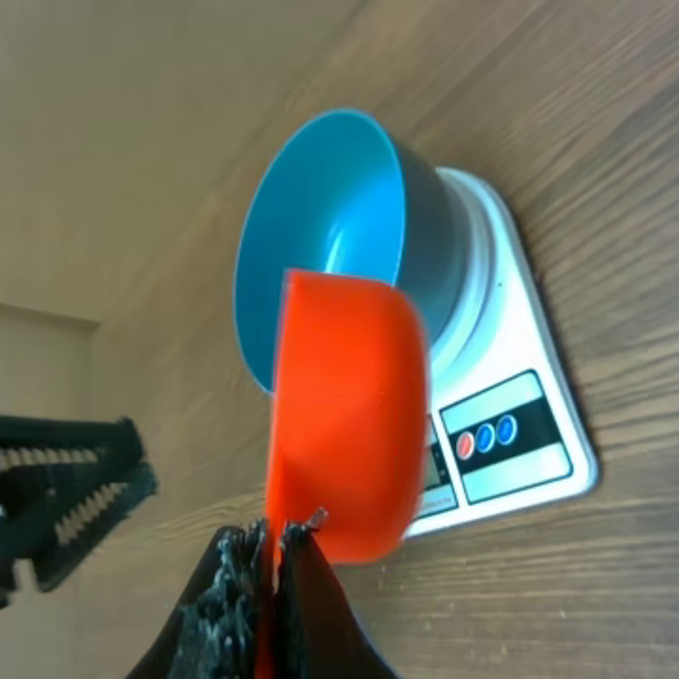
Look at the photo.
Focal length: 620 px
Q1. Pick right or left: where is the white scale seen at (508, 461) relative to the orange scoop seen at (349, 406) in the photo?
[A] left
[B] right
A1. B

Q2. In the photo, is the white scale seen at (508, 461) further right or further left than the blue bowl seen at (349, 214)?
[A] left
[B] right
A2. B

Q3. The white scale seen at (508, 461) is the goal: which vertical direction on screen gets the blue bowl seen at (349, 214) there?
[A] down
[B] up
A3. A

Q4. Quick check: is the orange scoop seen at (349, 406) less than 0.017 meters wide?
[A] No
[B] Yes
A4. A

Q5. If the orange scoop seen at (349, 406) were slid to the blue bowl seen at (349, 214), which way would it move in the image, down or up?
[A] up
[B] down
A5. A

